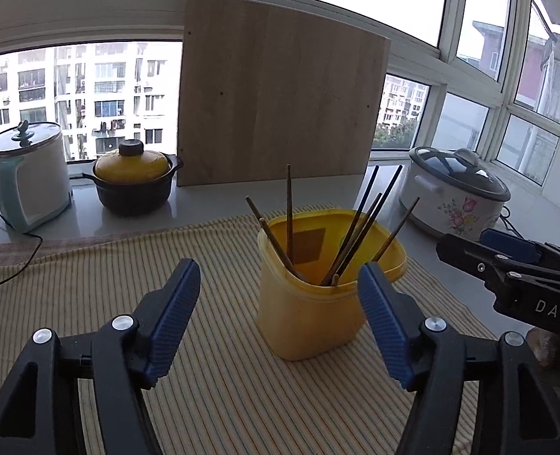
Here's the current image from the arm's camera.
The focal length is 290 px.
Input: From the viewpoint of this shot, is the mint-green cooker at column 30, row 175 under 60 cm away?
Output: yes
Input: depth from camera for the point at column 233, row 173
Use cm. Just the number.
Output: 66.5
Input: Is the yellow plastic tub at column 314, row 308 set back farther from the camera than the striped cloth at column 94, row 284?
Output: no
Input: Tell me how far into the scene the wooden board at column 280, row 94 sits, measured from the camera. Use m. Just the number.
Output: 0.613
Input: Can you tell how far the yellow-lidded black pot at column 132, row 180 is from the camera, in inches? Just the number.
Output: 17.8
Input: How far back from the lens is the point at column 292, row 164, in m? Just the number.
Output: 0.731
